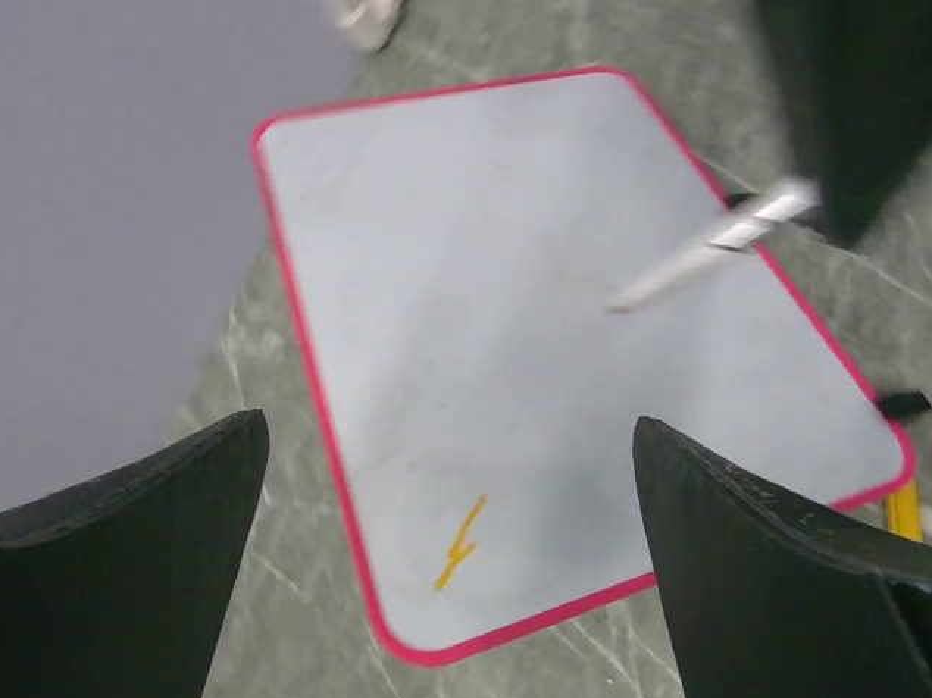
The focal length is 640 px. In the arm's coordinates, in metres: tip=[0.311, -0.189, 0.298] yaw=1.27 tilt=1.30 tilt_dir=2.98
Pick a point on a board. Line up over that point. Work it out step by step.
Board: pixel (515, 325)
Going straight down, the gripper lands at: (624, 519)
Offset right in the picture: about -0.050 m
Offset up in the picture: about 0.104 m
Picture right, in the arm's axes = (cos(yaw), sin(yaw)) = (cos(1.27), sin(1.27)) = (0.296, 0.955)
Picture up, in the arm's axes = (-sin(yaw), cos(yaw)) = (-0.955, 0.296)
Move = offset right * picture right + offset up * picture up = -0.050 * (0.296, 0.955) + 0.104 * (-0.955, 0.296) = (-0.114, -0.017) m
New position = tip + move = (0.311, -0.189) + (-0.114, -0.017) = (0.197, -0.206) m
Length of the move = sqrt((-0.114)^2 + (-0.017)^2) = 0.115 m
Lined up before moving (within 0.02 m)? 0.115 >= 0.02, so no
